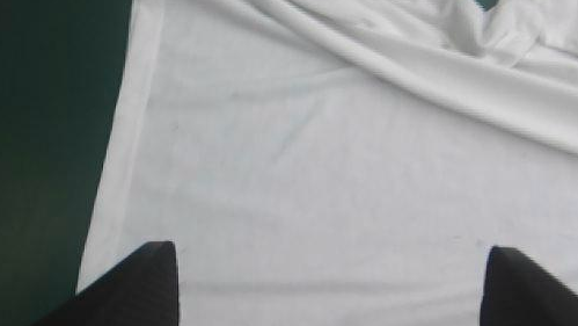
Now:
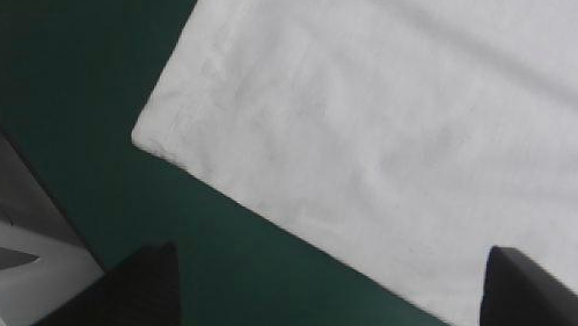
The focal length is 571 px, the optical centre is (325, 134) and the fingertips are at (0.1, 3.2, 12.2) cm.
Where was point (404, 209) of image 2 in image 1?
out of view
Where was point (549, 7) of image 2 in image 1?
[283, 241]
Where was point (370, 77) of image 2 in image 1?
out of view
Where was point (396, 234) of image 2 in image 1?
out of view
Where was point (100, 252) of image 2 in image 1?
out of view
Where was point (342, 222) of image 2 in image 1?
out of view
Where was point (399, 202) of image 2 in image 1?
out of view
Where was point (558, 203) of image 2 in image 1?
out of view
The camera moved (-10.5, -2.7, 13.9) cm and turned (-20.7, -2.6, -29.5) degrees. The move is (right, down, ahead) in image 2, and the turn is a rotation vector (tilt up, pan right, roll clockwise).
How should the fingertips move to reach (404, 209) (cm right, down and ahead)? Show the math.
Same point in image 1: out of view, so can't triangulate
Depth ≈ 25.5 cm
Right of the camera = (x - centre x) * depth / focal length = (404 - 325) * 25.5 / 571 = 3.5 cm
Down from the camera = (y - centre y) * depth / focal length = (209 - 134) * 25.5 / 571 = 3.3 cm
From the fingertips = (right, down, depth) - fingertips = (3.5, 3.3, 25.5) - (0.1, 3.2, 12.2) = (3.4, 0.1, 13.3) cm
If I closed now, would that point be between the fingertips? no
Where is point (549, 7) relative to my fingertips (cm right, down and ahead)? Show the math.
Same point in image 1: (283, 241)
Lens distortion: small
With the camera's turn undone = (283, 241) rotated by (20.7, 2.6, 29.5) degrees = (313, 13)
Disparity in x = 313 - 549 = -236 px
Pixels from centre = 313 - 325 = -12 px
Depth = (focal length * move right - pixels from centre * move ahead) / disparity = (571 * (-10.5) - (-12) * 13.9) / (-236) = (-5995.5 - (-166.8)) / (-236) = -5828.7 / (-236) = 24.7 cm
Right of the camera = (x - centre x) * depth / focal length = (549 - 325) * 24.7 / 571 = 9.7 cm
Down from the camera = (y - centre y) * depth / focal length = (7 - 134) * 24.7 / 571 = -5.5 cm
From the fingertips = (right, down, depth) - fingertips = (9.7, -5.5, 24.7) - (0.1, 3.2, 12.2) = (9.6, -8.7, 12.5) cm
If I closed now, would that point be between the fingertips? no
